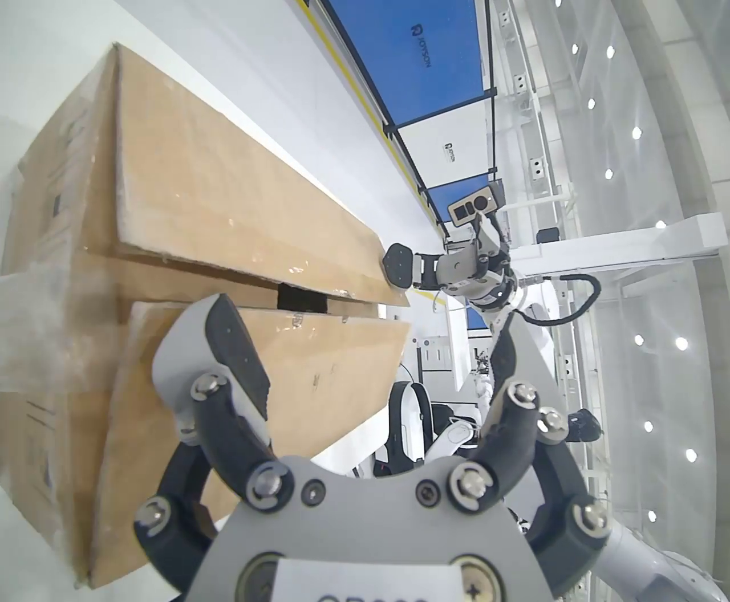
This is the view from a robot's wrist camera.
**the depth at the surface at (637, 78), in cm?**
The surface at (637, 78) sits about 397.1 cm away.

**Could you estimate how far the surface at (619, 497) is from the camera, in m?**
I'd estimate 4.872 m.

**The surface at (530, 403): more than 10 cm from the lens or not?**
Nope

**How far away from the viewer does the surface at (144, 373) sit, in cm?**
10.2 cm from the camera.

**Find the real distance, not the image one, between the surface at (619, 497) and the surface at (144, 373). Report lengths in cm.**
approx 792.6 cm

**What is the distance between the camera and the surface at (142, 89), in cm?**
The camera is 12.0 cm from the surface at (142, 89).

